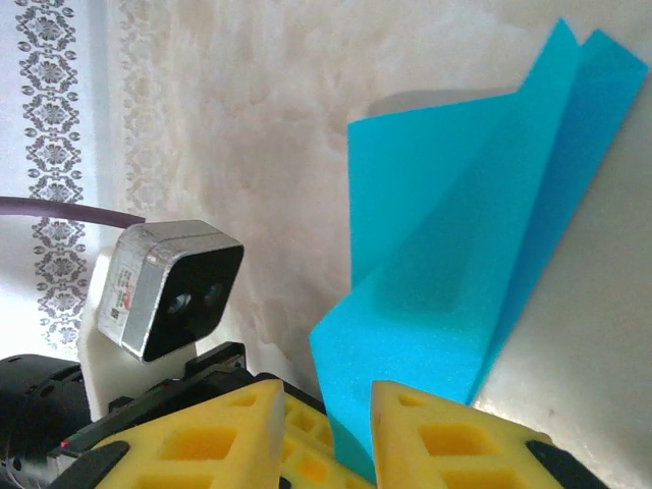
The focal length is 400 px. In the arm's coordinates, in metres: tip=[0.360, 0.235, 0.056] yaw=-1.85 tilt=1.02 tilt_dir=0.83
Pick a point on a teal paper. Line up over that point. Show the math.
Teal paper: pixel (467, 191)
Where the gripper would land: (444, 364)
Offset right in the image: about 0.008 m
Offset up in the image: about 0.050 m
Image right, in the arm's axes = (cos(yaw), sin(yaw)) = (cos(-1.85), sin(-1.85)) = (-0.276, -0.961)
Image up, in the arm's axes = (-sin(yaw), cos(yaw)) = (0.961, -0.276)
Move = offset right * image right + offset up * image up = 0.008 * (-0.276, -0.961) + 0.050 * (0.961, -0.276) = (0.046, -0.021) m
Target = tip + move = (0.360, 0.235) + (0.046, -0.021) = (0.406, 0.214) m
Length of the move = sqrt(0.046^2 + (-0.021)^2) = 0.051 m
Lined up before the move (within 0.02 m)? 0.051 >= 0.02, so no
